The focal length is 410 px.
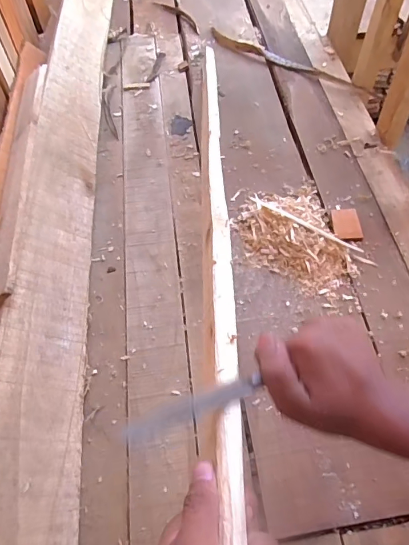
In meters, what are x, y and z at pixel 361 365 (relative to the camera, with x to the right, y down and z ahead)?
(0.119, 0.071, 0.313)

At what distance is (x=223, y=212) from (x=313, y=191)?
34.8 centimetres

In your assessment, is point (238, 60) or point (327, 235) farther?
point (238, 60)

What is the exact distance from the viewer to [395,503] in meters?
0.48

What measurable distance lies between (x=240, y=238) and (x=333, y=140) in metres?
0.31

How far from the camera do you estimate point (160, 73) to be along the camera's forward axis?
97.2 centimetres

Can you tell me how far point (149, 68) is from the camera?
0.99 metres

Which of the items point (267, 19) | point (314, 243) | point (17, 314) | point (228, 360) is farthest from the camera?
point (267, 19)

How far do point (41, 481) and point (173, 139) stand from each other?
650mm

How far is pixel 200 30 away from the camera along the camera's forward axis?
1055mm

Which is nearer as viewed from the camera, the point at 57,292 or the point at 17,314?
the point at 17,314

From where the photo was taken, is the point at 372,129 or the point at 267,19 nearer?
the point at 372,129

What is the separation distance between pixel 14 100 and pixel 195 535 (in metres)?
0.83

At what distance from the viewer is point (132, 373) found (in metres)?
0.58

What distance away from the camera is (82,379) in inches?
21.66

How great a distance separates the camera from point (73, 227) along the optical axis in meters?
0.67

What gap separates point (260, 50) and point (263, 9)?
0.674 feet

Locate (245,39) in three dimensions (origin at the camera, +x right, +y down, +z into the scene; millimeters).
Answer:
(104, -583, 1038)

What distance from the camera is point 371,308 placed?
615 mm

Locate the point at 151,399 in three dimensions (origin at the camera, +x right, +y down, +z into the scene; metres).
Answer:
(-0.071, 0.170, 0.555)

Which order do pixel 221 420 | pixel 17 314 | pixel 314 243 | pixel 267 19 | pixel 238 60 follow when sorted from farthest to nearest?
pixel 267 19 → pixel 238 60 → pixel 314 243 → pixel 17 314 → pixel 221 420

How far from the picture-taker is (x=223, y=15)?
43.57 inches

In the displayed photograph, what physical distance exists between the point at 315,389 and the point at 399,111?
0.67 meters
